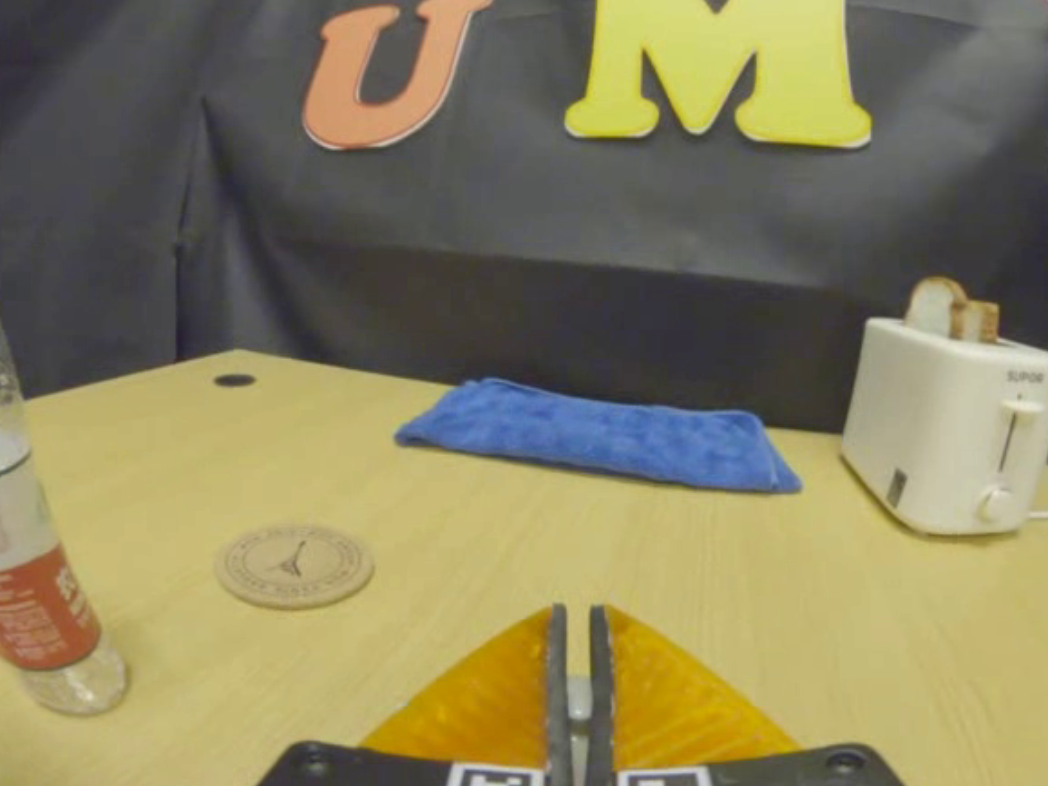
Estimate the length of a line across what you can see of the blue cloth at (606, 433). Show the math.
Physical span ≈ 34.9 cm
Edges: (429, 410), (781, 457)
Apparent span = √((781 − 429)² + (457 − 410)²) = 355 px
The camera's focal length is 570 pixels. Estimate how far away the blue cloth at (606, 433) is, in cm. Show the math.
Depth = focal length × physical span ÷ apparent span = 570 × 34.9 ÷ 355 = 56.0 cm
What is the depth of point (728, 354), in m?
0.625
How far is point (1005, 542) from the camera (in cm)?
34.8
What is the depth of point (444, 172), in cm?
70.4
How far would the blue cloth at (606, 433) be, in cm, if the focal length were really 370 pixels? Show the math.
Depth = focal length × physical span ÷ apparent span = 370 × 34.9 ÷ 355 = 36.4 cm
